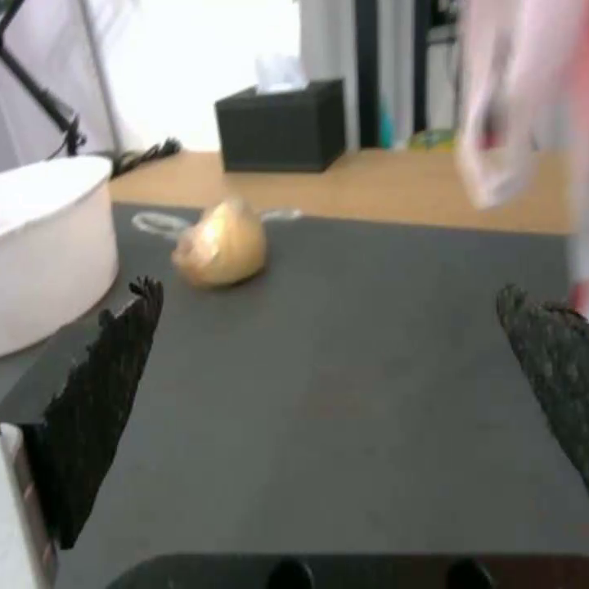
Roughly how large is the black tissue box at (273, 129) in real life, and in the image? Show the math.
Physical size ≈ 22.2 cm
Opposite edges: (220, 135), (344, 123)
Apparent size = sqrt((344 - 220)^2 + (135 - 123)^2) = 125 px
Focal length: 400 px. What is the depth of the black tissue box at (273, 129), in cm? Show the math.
Distance from the camera = focal length * physical size / apparent size = 400 * 22.2 / 125 = 71.0 cm
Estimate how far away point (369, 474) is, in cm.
23.4
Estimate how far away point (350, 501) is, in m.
0.223
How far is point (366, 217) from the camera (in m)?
0.498
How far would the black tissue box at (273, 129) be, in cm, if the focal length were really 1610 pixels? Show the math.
Distance from the camera = focal length * physical size / apparent size = 1610 * 22.2 / 125 = 285.9 cm
